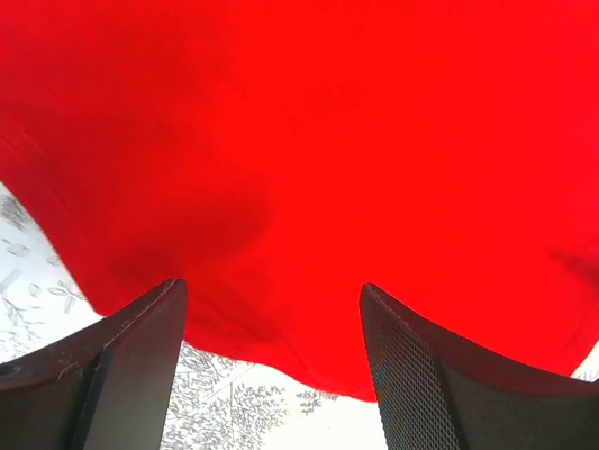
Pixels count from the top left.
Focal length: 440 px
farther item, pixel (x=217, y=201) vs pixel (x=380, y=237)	pixel (x=380, y=237)
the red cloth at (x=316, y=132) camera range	19.9cm
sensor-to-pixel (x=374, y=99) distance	20.2cm
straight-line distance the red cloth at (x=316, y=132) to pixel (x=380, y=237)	6.7cm
